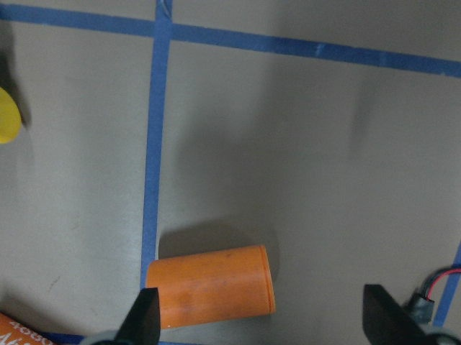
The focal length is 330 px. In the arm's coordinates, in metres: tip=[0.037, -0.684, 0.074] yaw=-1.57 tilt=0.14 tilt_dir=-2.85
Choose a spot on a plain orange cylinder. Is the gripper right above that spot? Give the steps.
Plain orange cylinder: pixel (213, 284)
Going straight down, the gripper lands at: (245, 223)
Gap right in the image ≈ -0.024 m
Gap up in the image ≈ -0.026 m
Image right, in the arm's axes = (cos(yaw), sin(yaw)) = (cos(-1.57), sin(-1.57)) = (0.001, -1.000)
Image up, in the arm's axes = (-sin(yaw), cos(yaw)) = (1.000, 0.001)
Move = gap right · image right + gap up · image up = -0.024 · (0.001, -1.000) + (-0.026) · (1.000, 0.001) = (-0.026, 0.024) m
New position = tip + move = (0.037, -0.684) + (-0.026, 0.024) = (0.011, -0.660) m
Length of the move = √((-0.026)² + 0.024²) = 0.035 m
Lined up (within 0.02 m)? 0.035 ≥ 0.02, so no
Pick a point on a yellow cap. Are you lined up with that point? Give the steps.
Yellow cap: pixel (6, 115)
Going straight down, the gripper lands at: (245, 223)
Gap right in the image ≈ -0.145 m
Gap up in the image ≈ 0.083 m
Image right, in the arm's axes = (cos(yaw), sin(yaw)) = (cos(-1.57), sin(-1.57)) = (0.001, -1.000)
Image up, in the arm's axes = (-sin(yaw), cos(yaw)) = (1.000, 0.001)
Move = gap right · image right + gap up · image up = -0.145 · (0.001, -1.000) + 0.083 · (1.000, 0.001) = (0.083, 0.145) m
New position = tip + move = (0.037, -0.684) + (0.083, 0.145) = (0.120, -0.539) m
Length of the move = √(0.083² + 0.145²) = 0.167 m
Lined up (within 0.02 m)? 0.167 ≥ 0.02, so no
